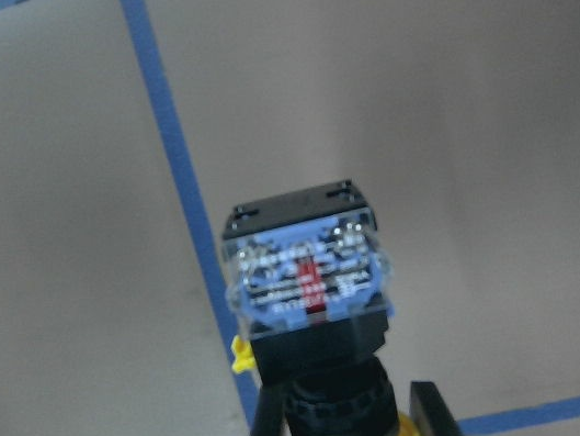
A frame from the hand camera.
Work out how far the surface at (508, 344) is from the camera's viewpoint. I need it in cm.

20.4 centimetres.

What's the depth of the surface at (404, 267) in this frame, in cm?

20.4 centimetres.

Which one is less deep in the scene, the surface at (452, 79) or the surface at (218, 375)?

The surface at (452, 79).

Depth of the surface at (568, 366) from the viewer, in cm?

20.2 centimetres.

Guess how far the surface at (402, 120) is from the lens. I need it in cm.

19.5 centimetres.

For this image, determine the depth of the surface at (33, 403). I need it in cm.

23.6 centimetres.

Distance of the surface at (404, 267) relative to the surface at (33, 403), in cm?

17.9 centimetres.

